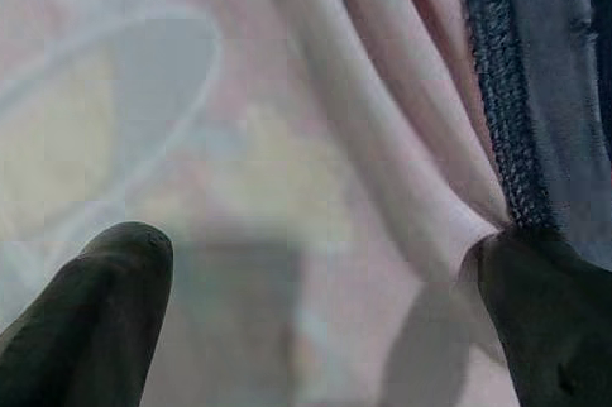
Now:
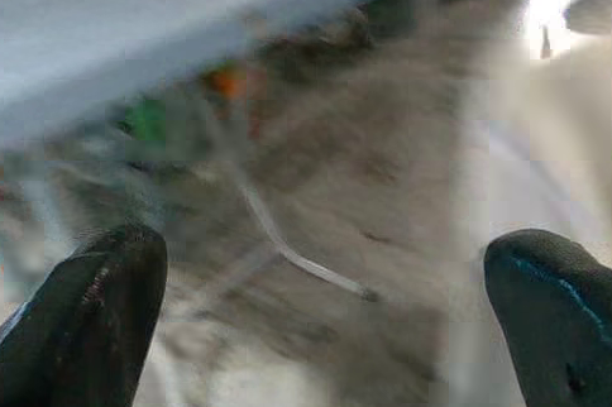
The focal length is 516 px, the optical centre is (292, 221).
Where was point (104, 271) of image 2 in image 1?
on the gripper
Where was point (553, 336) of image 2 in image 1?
on the gripper
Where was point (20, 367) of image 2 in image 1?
on the gripper
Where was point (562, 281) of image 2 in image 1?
on the gripper
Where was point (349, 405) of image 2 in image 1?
hidden
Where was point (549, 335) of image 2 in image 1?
on the gripper
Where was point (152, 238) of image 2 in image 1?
on the gripper
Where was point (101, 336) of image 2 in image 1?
on the gripper
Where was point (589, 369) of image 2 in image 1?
on the gripper
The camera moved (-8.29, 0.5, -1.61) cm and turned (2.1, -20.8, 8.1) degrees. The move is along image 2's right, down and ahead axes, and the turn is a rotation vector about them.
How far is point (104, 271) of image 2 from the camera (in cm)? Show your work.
Same point in image 1: it moves with the camera, so can't triangulate
Depth ≈ 7.5 cm
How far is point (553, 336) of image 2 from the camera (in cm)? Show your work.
Same point in image 1: it moves with the camera, so can't triangulate
Depth ≈ 7.7 cm
